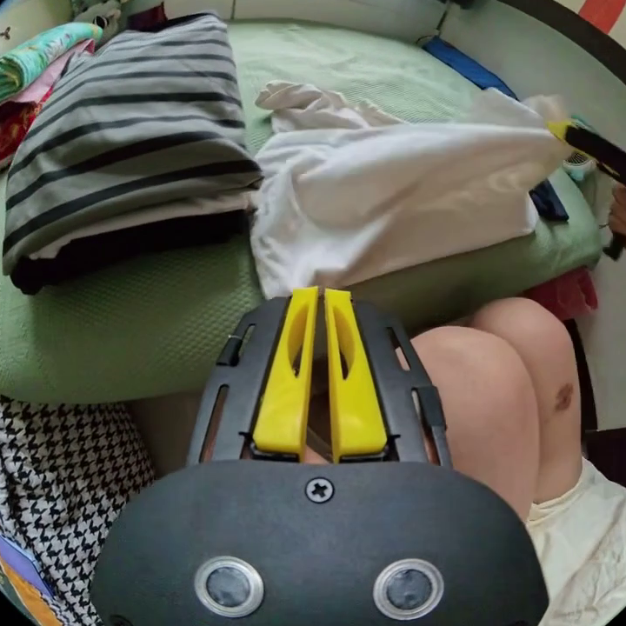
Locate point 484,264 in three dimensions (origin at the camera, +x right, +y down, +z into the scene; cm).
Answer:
(27.8, -7.7, 33.2)

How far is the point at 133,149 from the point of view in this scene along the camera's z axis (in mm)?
160

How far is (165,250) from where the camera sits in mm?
256

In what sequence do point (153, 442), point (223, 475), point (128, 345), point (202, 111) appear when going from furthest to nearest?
point (153, 442) > point (128, 345) > point (202, 111) > point (223, 475)

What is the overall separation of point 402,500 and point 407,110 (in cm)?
71.1

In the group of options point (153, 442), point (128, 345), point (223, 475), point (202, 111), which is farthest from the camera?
point (153, 442)

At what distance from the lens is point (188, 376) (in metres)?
0.28

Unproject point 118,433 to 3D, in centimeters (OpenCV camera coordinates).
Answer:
(-45.3, 28.0, 42.2)

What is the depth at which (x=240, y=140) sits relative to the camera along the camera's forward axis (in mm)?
226

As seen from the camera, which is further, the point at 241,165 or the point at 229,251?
the point at 229,251

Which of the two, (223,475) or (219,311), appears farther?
(219,311)

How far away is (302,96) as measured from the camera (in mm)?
319

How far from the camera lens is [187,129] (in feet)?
0.59

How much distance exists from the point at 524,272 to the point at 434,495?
21.53 inches

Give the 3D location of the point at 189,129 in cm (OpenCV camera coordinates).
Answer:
(-12.3, -17.6, 18.1)

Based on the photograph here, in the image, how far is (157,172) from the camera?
183 millimetres

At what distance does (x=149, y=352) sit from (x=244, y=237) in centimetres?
18.5

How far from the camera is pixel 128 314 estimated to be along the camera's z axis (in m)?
0.25

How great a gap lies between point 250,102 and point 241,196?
309mm

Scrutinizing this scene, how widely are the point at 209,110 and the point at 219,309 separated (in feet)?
0.77

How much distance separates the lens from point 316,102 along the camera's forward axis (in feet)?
1.06

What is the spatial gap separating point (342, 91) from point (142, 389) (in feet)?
2.31

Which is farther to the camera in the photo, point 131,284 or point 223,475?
point 131,284
